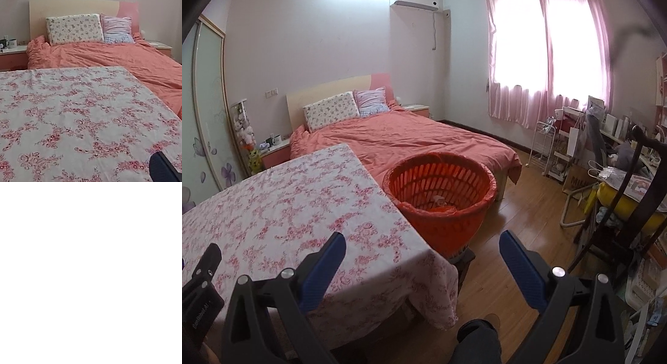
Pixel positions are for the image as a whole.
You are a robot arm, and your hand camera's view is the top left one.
> Check which of the table @ 23,134 and the point at 88,27 is farther from the camera.
point at 88,27
> Determine whether the point at 85,180 is positioned at a distance of less than 0.45 m from the camera.
yes
> What distance is there between the point at 110,9 and the point at 85,180? Report lengths in meters.
2.52
